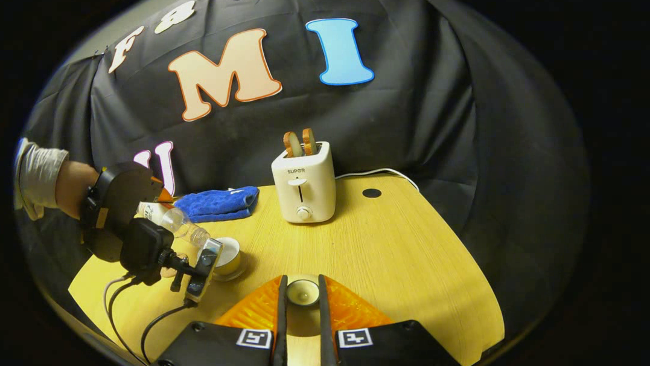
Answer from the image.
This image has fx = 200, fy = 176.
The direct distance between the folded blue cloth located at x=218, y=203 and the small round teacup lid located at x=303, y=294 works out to 545 mm.
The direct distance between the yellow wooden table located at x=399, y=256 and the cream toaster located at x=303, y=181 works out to 250 mm.
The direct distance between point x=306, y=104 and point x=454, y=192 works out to 634 mm.
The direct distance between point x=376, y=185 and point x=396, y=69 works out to 435 mm.
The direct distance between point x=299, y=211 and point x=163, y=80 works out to 795 mm.
